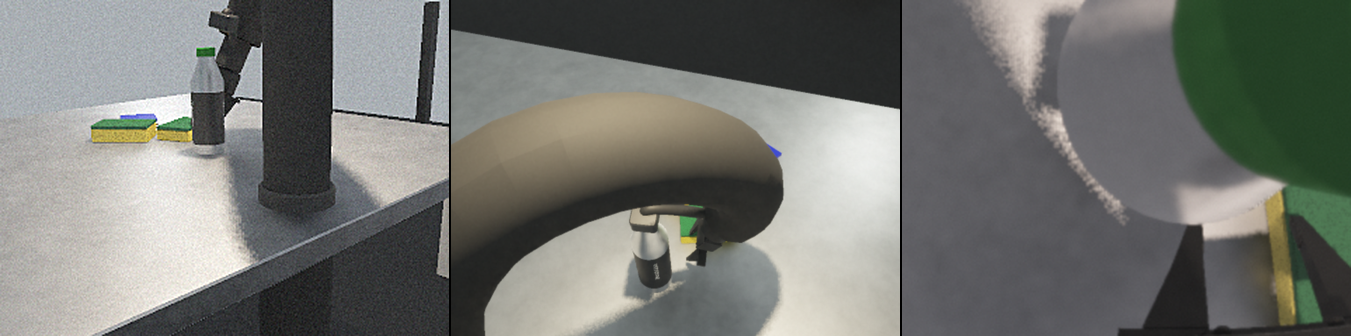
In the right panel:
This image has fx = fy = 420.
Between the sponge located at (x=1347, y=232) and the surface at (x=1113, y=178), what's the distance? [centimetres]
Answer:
I get 16 centimetres.
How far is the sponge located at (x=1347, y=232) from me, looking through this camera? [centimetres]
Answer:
It's 18 centimetres away.
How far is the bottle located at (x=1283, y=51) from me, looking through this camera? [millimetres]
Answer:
26 millimetres or so.
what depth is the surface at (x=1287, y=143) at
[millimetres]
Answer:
26 millimetres from the camera.
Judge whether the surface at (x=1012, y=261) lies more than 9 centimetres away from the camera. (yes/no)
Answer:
yes
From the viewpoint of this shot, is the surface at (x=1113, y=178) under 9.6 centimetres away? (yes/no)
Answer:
yes
